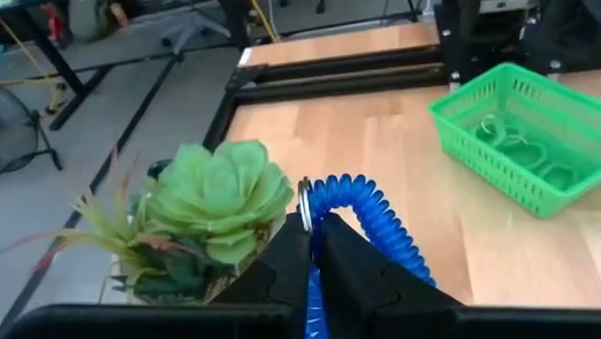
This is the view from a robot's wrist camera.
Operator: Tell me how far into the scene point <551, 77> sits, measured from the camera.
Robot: approximately 45.2 centimetres
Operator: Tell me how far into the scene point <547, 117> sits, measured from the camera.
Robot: approximately 39.4 centimetres
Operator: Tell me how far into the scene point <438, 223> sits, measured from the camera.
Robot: approximately 36.5 centimetres
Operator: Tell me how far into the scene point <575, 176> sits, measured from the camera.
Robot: approximately 35.9 centimetres
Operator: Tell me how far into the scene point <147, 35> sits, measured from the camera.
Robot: approximately 316.7 centimetres
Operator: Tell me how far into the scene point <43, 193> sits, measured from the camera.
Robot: approximately 196.9 centimetres
